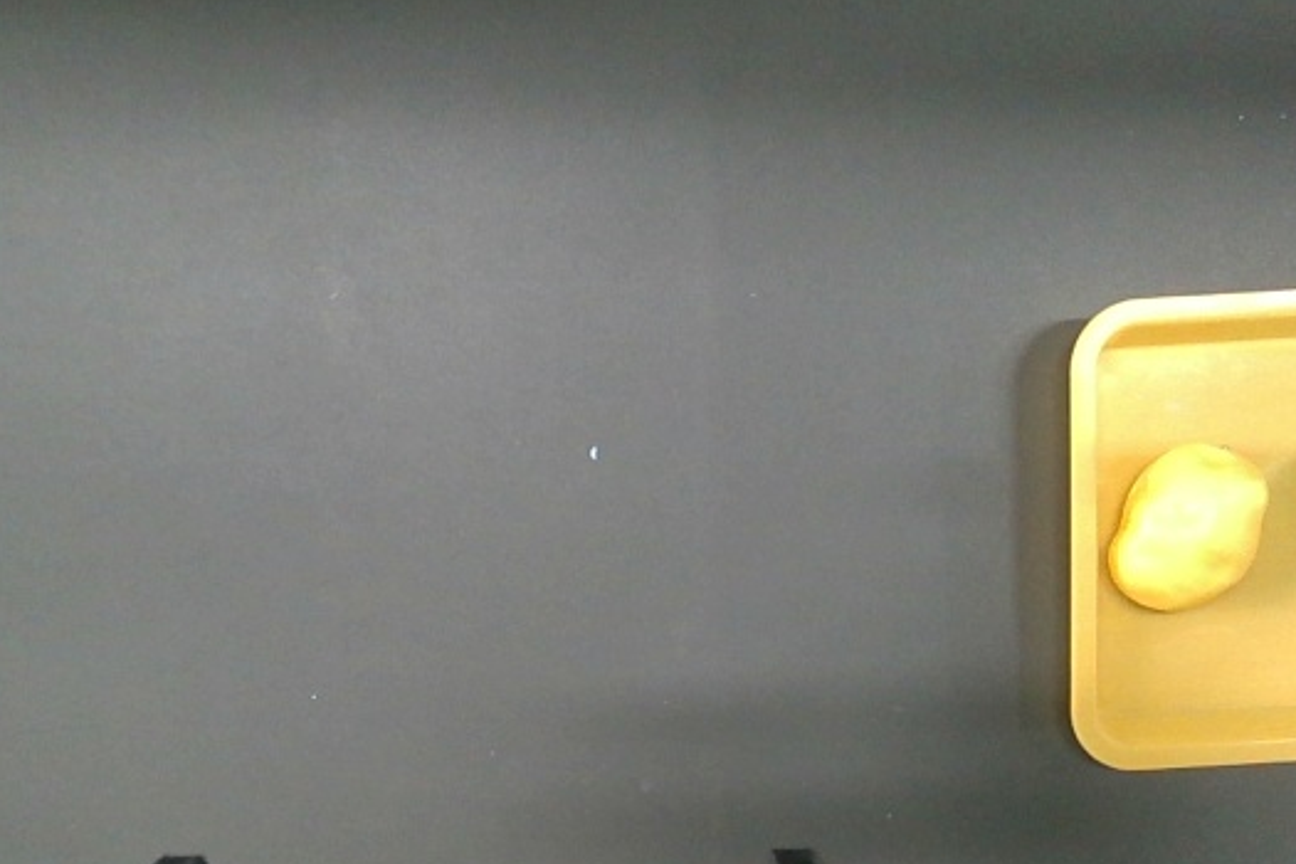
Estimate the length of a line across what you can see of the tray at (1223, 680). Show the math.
True span ≈ 25.8 cm
Edges: (1202, 297), (1202, 764)
Apparent span = 764 - 297 = 467 px
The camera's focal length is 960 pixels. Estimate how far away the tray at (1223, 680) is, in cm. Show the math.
Distance from the camera = focal length * true span / apparent span = 960 * 25.8 / 467 = 53.0 cm
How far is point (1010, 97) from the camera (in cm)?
52.9
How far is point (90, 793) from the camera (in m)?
0.572
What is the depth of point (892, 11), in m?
0.526
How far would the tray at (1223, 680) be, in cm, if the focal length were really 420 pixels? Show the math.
Distance from the camera = focal length * true span / apparent span = 420 * 25.8 / 467 = 23.2 cm
